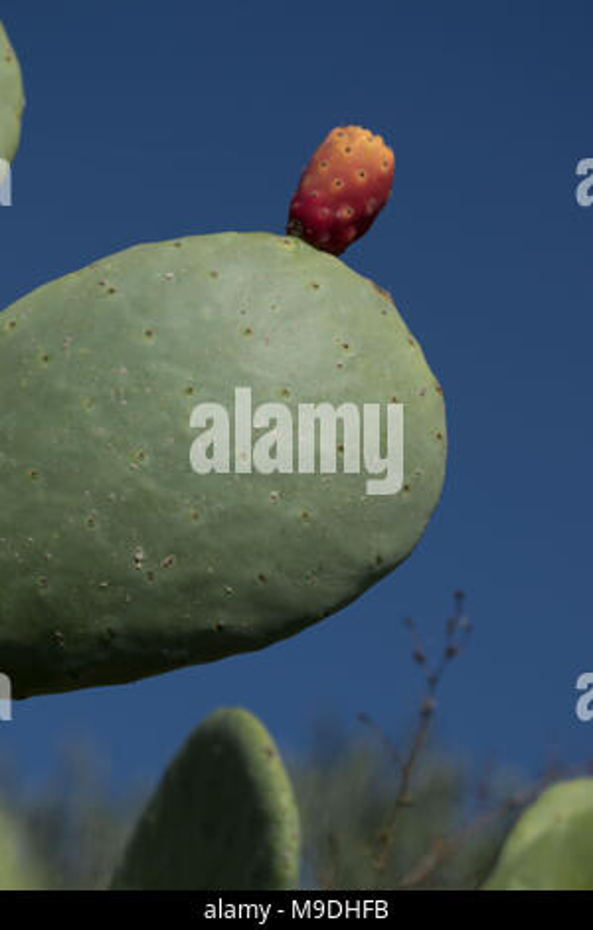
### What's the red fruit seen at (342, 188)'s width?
roughly 4.5 cm

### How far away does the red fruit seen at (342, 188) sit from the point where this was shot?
roughly 113.4 cm

